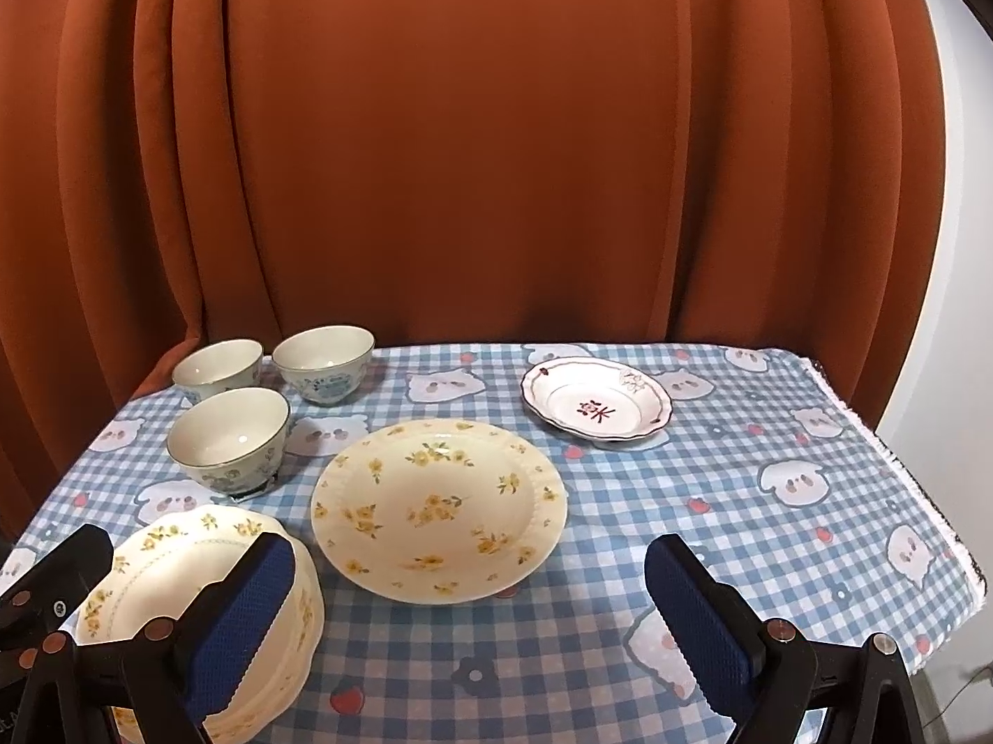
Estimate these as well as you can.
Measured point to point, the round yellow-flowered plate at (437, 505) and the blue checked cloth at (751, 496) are 31.7 centimetres apart.
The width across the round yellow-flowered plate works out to 19.9 centimetres.
